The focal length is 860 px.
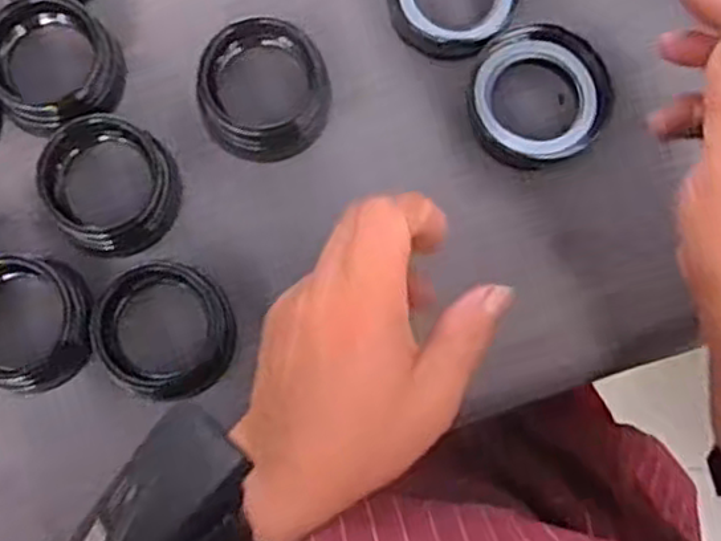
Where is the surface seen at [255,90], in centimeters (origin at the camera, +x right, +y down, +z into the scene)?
(-5.5, -9.2, 43.8)

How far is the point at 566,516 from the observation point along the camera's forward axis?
0.47 meters

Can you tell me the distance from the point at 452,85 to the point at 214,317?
170 millimetres

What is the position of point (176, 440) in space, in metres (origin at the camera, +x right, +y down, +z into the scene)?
(-0.064, 0.059, 0.296)

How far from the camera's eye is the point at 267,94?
0.44 metres

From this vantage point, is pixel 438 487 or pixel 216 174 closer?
pixel 216 174

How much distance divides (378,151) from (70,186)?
6.15 inches

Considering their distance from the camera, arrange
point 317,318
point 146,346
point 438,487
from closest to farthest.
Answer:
point 317,318
point 146,346
point 438,487

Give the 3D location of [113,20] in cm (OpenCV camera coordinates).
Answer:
(-13.1, -13.2, 44.7)

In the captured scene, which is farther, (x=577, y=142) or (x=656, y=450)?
(x=656, y=450)

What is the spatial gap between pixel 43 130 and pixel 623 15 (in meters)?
0.31

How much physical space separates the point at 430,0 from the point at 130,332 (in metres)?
0.23

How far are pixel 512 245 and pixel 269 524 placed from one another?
19.7cm

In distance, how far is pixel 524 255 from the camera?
1.458 ft

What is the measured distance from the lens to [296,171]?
44.1cm

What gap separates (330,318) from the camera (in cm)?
32.4

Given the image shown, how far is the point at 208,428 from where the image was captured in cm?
30.1

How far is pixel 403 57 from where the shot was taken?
44.8 centimetres

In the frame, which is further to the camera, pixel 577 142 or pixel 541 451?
pixel 541 451

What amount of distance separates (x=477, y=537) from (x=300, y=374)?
9.3 centimetres

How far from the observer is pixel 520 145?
0.43 meters

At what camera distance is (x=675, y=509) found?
0.56 metres

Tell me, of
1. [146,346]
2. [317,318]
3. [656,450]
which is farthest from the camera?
[656,450]
